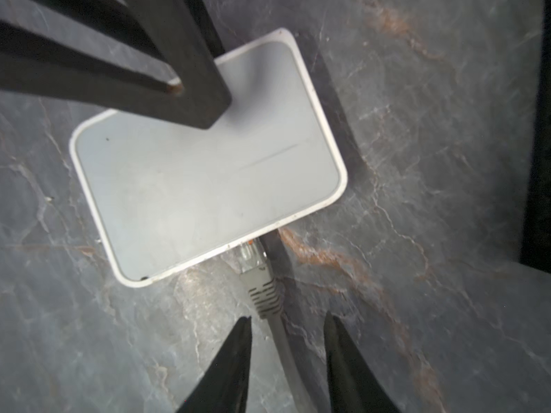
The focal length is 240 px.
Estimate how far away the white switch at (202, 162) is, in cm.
9.7
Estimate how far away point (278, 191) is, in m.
0.093
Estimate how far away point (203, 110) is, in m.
0.079
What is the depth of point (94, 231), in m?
0.121
